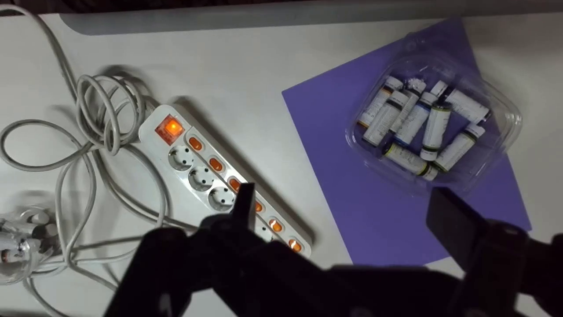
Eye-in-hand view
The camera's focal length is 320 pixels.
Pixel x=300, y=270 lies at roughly 86 mm from the camera.
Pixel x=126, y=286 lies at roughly 84 mm from the camera.
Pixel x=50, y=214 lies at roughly 562 mm from the camera.
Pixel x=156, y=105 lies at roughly 503 mm from the camera.
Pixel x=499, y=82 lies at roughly 440 mm from the camera.
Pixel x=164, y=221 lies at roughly 533 mm from the camera.
